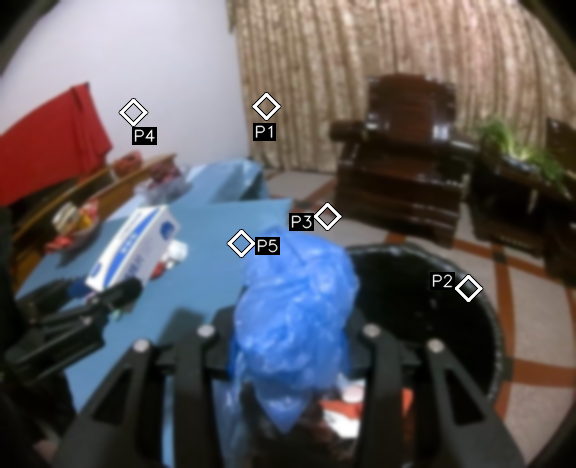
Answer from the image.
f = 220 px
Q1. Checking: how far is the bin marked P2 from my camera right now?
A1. About 233 millimetres

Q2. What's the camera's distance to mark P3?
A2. About 1480 millimetres

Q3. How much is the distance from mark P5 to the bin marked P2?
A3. About 428 millimetres

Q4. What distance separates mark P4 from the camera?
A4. About 1330 millimetres

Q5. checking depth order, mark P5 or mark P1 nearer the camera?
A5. Mark P5

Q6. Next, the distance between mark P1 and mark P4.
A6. About 1439 millimetres

